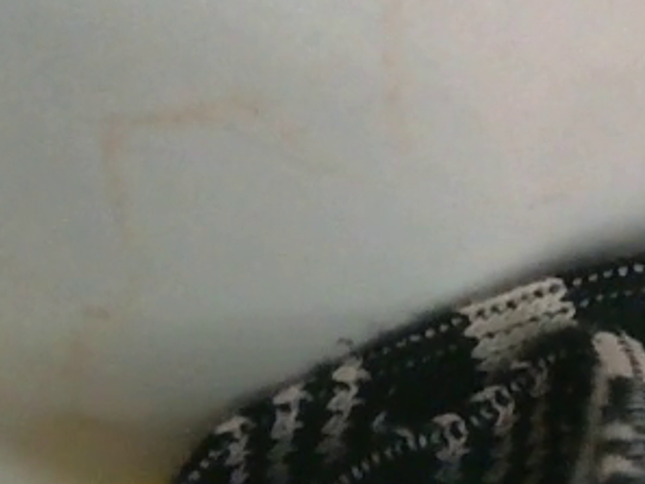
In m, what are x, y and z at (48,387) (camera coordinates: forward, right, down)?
(0.079, -0.024, 0.013)

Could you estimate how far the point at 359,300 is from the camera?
84 millimetres

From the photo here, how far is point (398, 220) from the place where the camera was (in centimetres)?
8.1

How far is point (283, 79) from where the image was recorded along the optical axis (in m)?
0.071

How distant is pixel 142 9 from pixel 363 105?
2.0 centimetres

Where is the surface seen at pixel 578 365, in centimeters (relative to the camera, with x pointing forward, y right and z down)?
(8.3, 2.5, 1.2)

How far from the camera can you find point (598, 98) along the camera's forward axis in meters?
0.080

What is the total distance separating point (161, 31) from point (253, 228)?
19mm

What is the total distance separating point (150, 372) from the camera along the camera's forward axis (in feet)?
0.267

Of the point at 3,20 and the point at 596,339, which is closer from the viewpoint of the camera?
the point at 3,20

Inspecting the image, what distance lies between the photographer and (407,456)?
0.084m

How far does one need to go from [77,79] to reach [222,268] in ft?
0.070

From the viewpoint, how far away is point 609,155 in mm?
84

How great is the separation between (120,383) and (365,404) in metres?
0.023

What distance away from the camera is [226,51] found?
2.69 inches

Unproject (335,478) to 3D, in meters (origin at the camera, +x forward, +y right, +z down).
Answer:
(0.084, 0.001, 0.023)

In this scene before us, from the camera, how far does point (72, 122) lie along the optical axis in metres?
0.068

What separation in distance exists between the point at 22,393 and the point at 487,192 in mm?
46
